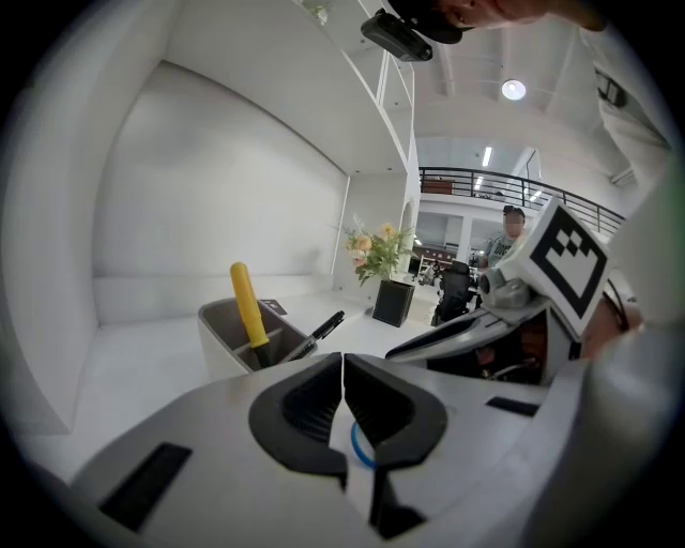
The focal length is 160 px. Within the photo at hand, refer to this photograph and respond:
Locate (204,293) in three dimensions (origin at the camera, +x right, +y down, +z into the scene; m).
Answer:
(-0.292, 0.043, 0.282)

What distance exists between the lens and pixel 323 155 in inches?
19.42

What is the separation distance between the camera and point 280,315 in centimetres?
32.8

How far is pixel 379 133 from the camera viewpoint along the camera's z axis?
337 mm

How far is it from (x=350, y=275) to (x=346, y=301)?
121 millimetres

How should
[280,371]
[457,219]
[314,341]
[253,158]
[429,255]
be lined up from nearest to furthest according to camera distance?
1. [280,371]
2. [314,341]
3. [253,158]
4. [457,219]
5. [429,255]

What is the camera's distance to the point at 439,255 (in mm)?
4216

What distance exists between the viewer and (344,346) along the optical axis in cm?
30.5

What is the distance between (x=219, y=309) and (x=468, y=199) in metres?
4.893

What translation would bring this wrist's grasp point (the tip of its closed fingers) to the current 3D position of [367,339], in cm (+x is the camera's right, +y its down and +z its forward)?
(5.0, 9.6, 23.8)

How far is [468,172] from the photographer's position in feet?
10.815

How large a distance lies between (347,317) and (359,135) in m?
0.501

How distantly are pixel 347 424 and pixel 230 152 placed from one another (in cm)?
52.3

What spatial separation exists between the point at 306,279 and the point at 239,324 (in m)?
0.352

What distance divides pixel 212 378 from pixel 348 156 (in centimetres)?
65.1

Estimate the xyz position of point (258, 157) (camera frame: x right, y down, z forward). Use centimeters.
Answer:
(-20.8, -28.9, 32.4)

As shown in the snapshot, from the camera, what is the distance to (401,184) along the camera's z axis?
0.516 metres

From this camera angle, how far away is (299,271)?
53.8cm

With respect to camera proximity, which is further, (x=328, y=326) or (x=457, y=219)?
(x=457, y=219)

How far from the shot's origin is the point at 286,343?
19.8 centimetres

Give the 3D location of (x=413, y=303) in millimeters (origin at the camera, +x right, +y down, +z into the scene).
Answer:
(475, 197, 1012)

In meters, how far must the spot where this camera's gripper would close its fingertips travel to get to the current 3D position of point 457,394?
0.073

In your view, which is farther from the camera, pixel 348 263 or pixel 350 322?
pixel 348 263

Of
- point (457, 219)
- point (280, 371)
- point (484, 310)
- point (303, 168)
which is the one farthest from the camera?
point (457, 219)

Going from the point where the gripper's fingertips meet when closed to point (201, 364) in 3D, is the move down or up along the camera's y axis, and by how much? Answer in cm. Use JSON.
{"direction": "down", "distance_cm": 7.0}

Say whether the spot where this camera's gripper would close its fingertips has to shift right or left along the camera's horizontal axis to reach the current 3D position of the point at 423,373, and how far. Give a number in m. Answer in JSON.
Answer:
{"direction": "right", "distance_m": 0.034}

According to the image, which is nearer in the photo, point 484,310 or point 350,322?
point 484,310
